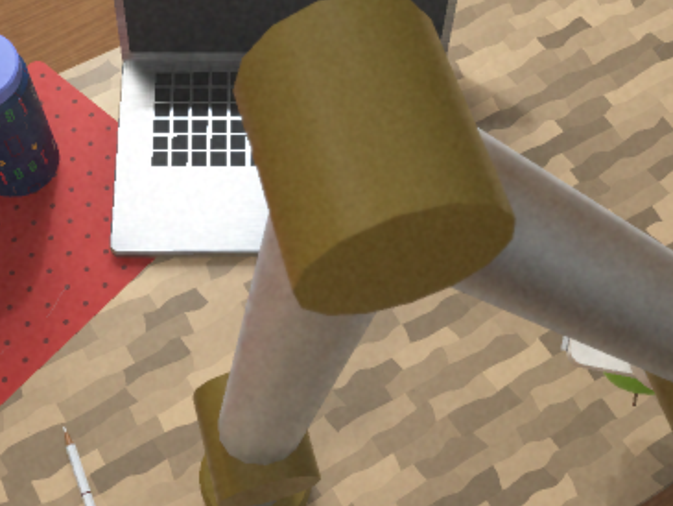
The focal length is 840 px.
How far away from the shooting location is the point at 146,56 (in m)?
0.86

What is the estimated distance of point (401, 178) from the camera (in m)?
0.23

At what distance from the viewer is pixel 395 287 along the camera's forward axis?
0.882 feet

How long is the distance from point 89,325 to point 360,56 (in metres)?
0.56

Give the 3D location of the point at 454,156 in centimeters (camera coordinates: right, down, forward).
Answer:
(3.2, -2.7, 23.7)

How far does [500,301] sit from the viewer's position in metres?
0.31

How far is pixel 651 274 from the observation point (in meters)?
0.34

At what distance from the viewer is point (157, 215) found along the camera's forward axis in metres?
0.78

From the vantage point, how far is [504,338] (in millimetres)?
769

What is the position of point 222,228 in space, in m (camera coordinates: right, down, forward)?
(-0.107, -0.023, 0.780)

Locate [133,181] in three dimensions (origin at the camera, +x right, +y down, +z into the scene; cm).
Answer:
(-19.4, -6.8, 79.4)

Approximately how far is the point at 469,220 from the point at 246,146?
1.977 ft

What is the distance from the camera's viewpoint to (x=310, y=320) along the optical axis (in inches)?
12.45

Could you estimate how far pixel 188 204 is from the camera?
0.79 meters
